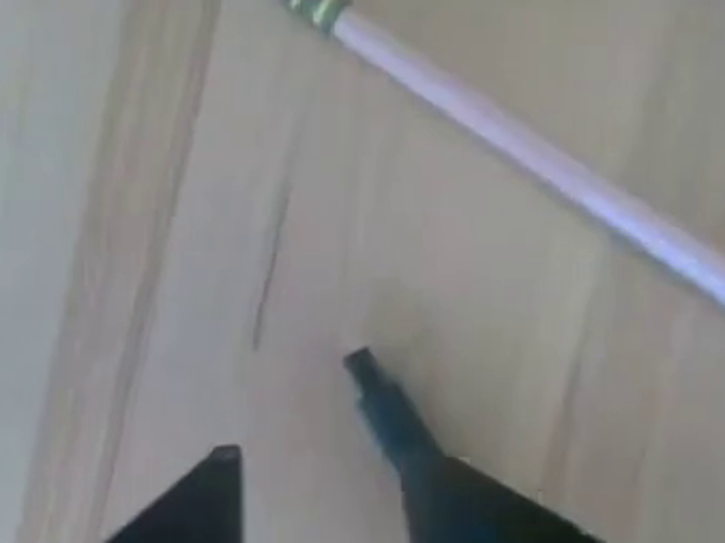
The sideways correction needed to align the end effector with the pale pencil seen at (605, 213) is 5.8 cm to the right.
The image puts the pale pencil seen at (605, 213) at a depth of 13.6 cm.
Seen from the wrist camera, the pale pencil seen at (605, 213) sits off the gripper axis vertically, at 3.5 cm up.
